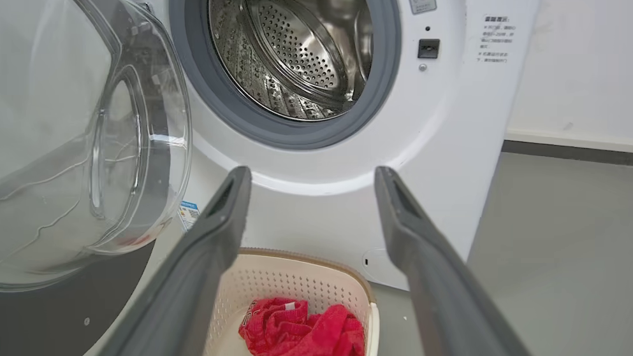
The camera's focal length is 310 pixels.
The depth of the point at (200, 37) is 0.49 meters.
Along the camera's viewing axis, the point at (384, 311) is 0.63 meters out.
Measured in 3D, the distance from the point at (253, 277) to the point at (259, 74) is 0.49 meters.
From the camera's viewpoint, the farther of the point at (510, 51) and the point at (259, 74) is the point at (259, 74).
